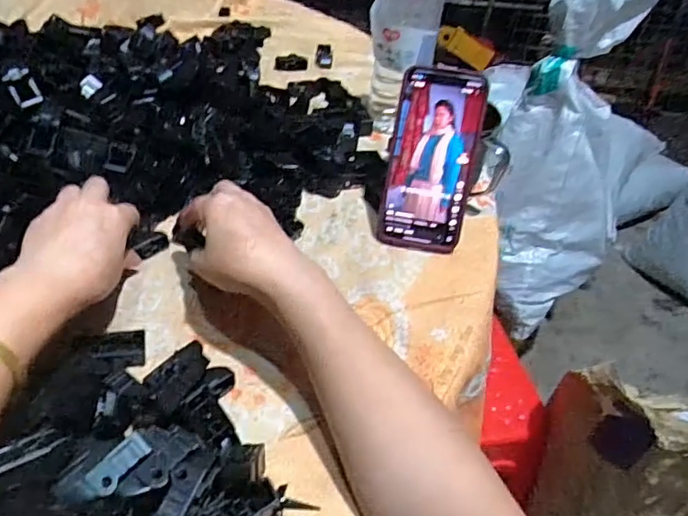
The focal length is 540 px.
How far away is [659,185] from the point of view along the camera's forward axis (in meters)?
1.27

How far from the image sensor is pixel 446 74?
0.48 metres

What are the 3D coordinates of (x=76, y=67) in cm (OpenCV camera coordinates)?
(-24.9, -17.7, 48.9)

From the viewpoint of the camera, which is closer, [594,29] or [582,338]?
[594,29]

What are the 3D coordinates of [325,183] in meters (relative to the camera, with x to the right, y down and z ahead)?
(-0.020, -0.075, 0.545)

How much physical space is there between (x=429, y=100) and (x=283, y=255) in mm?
219

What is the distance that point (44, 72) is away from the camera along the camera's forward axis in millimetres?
462

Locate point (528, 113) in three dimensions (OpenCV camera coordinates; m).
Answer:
(0.308, -0.242, 0.918)

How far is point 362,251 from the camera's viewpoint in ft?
1.63

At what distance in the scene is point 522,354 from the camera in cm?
128.5

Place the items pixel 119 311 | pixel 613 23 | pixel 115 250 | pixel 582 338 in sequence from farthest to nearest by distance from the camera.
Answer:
pixel 582 338, pixel 613 23, pixel 119 311, pixel 115 250

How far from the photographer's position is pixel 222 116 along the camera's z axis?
21.28 inches

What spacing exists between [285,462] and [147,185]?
10.67 inches

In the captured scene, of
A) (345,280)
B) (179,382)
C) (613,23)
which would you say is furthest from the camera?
(613,23)

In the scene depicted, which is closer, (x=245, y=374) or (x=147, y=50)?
(x=245, y=374)

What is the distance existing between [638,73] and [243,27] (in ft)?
4.79

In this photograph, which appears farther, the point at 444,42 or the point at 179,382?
the point at 444,42

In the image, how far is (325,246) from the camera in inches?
19.54

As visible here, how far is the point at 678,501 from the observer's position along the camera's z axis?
0.61 metres

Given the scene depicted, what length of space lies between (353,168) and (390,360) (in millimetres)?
270

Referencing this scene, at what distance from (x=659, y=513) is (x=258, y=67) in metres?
0.73

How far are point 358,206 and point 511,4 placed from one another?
1637mm

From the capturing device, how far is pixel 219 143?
516mm
